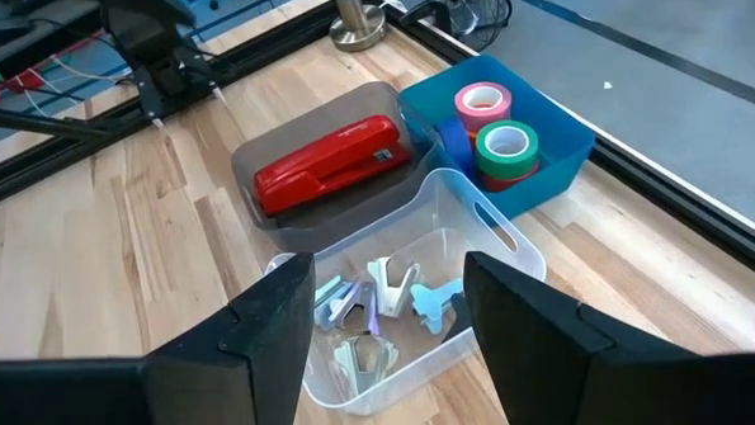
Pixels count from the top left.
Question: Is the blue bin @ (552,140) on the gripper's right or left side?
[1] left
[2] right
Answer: 2

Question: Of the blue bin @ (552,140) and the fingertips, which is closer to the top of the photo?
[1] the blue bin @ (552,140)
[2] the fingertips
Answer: 1

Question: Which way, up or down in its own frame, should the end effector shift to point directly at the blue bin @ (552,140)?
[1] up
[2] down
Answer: 2

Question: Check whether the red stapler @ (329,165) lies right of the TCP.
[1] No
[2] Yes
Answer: 1

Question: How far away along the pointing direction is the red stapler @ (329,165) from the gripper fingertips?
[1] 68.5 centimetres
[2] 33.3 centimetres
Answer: 2

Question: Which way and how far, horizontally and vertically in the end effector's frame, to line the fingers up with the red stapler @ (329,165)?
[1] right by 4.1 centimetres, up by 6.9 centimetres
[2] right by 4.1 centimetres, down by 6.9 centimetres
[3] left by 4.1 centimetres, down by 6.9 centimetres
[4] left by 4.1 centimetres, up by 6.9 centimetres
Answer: 3

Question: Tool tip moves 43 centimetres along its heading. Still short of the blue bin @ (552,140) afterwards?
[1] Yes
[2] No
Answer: 2

